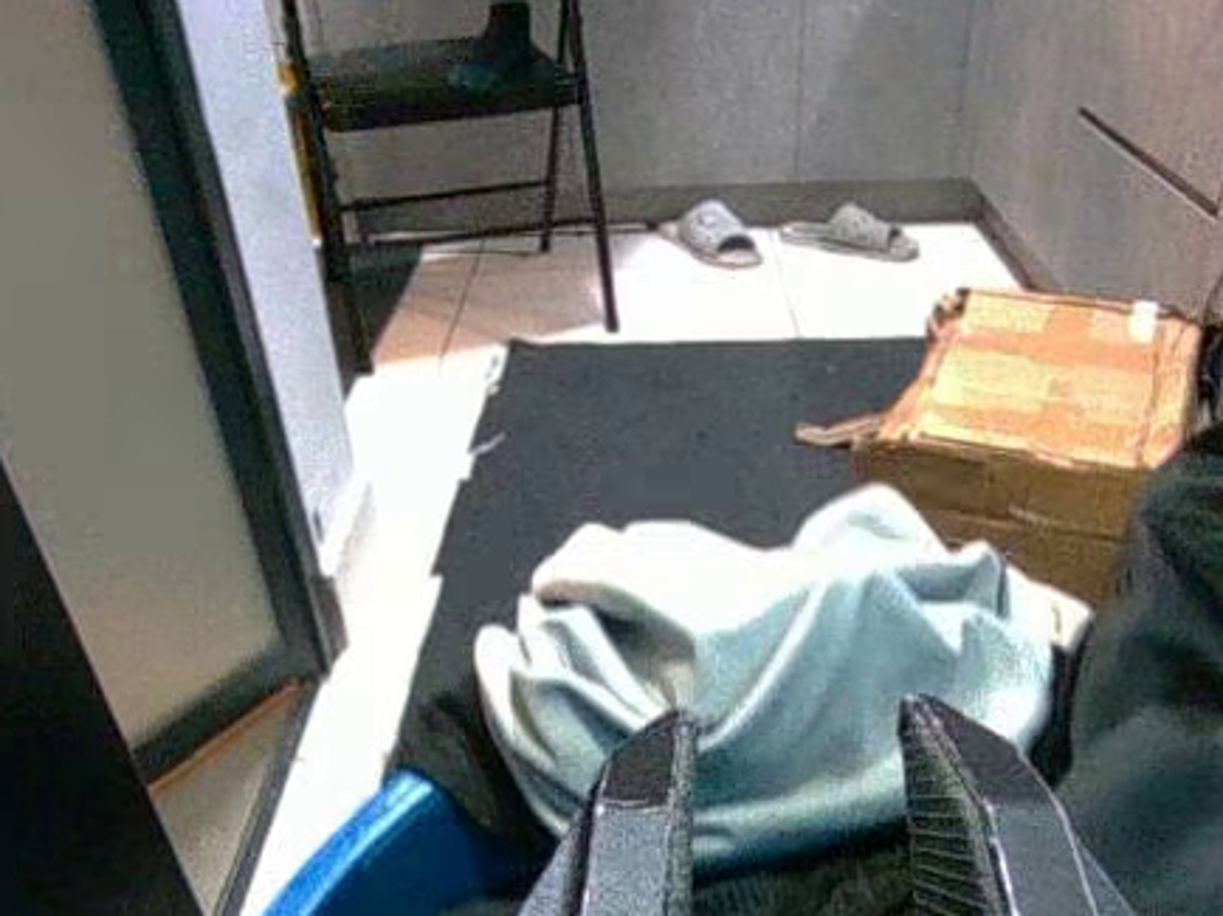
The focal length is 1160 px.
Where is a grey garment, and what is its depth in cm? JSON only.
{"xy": [793, 649], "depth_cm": 25.1}
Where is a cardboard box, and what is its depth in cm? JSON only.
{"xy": [1049, 401], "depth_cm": 111.8}
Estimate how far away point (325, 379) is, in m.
1.13
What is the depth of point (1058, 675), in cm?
28.6
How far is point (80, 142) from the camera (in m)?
0.79
